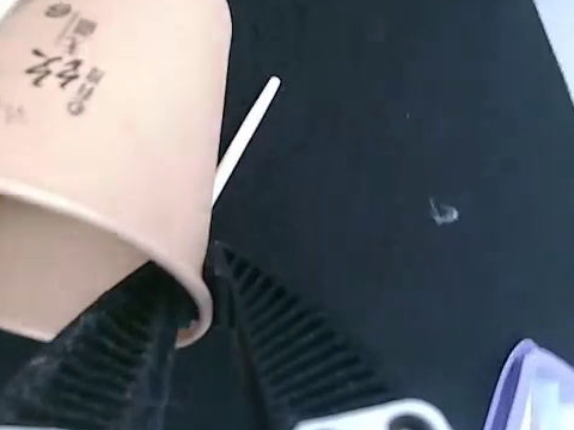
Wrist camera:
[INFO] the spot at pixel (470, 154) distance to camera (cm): 32.2
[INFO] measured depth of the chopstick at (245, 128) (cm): 21.5
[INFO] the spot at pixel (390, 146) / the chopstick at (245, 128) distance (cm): 8.9
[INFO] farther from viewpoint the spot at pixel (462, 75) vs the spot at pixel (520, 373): spot at pixel (520, 373)
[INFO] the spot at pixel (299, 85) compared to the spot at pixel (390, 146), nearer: spot at pixel (299, 85)
